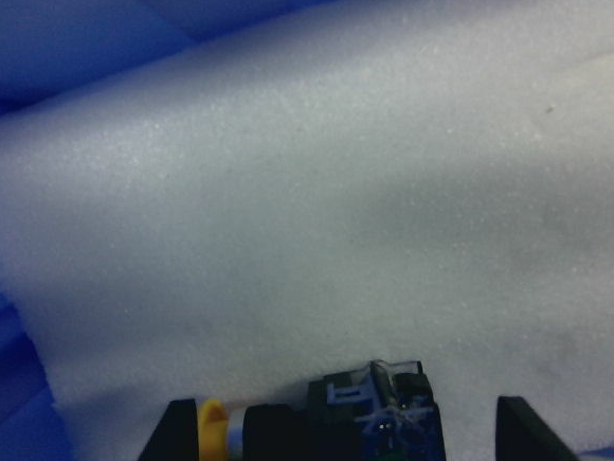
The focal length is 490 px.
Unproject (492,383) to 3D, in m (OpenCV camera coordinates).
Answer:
(0.065, 0.053, 0.172)

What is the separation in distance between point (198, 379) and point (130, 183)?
0.241 feet

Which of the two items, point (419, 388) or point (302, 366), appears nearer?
point (419, 388)

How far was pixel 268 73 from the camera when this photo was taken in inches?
6.09

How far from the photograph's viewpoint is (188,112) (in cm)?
15.8

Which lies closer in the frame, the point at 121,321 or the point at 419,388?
the point at 419,388

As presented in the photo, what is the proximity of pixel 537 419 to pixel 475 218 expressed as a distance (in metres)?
0.063

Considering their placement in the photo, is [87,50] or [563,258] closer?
[87,50]

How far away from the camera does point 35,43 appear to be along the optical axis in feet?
0.407

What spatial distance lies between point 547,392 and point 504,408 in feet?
0.145

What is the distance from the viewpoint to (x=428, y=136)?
0.156m

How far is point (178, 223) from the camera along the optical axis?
165 millimetres

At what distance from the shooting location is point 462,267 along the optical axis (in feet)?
0.539

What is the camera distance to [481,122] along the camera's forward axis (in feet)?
0.508

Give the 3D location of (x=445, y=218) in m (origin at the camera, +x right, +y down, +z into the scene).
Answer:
(0.045, -0.004, 0.161)

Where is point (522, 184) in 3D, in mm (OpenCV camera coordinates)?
(69, -15, 158)

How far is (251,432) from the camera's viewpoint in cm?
15.4

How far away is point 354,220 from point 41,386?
12.8 cm

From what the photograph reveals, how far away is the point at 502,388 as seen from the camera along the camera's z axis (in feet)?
0.565

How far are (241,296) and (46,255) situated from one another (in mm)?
69

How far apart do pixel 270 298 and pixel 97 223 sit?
0.064 metres
